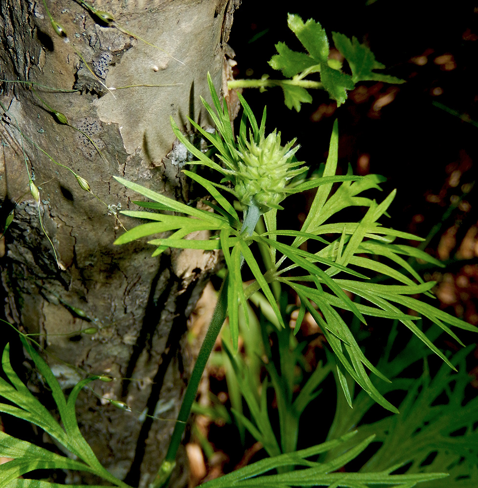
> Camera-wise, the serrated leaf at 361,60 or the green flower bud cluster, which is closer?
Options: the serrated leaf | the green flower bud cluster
the green flower bud cluster
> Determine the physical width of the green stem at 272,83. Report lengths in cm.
0.3 cm
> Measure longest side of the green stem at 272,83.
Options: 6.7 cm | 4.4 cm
4.4 cm
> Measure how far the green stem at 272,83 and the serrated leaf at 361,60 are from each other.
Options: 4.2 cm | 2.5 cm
4.2 cm
